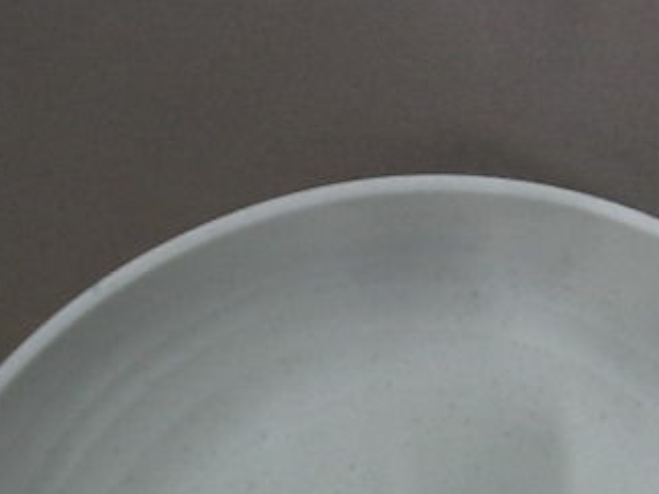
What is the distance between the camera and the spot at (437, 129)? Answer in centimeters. 19.4 centimeters
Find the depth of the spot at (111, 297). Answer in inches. 6.2 inches
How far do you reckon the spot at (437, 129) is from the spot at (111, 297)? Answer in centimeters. 7.6 centimeters
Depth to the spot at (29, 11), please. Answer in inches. 7.6 inches
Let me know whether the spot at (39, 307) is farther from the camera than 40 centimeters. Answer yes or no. No
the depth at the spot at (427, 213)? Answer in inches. 6.6 inches
